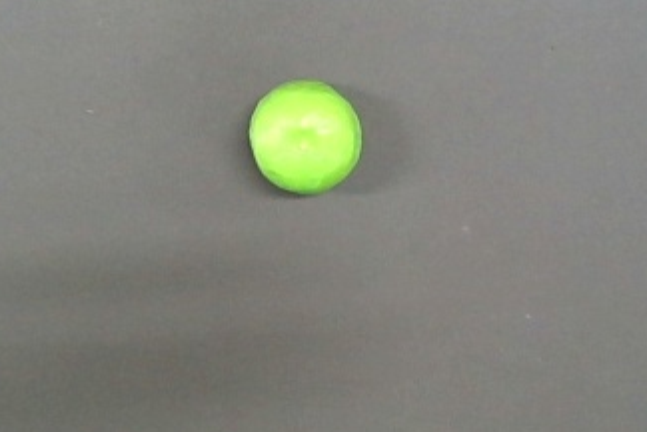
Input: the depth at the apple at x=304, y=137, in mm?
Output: 511 millimetres
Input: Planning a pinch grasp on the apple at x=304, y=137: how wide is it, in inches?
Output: 3.0 inches
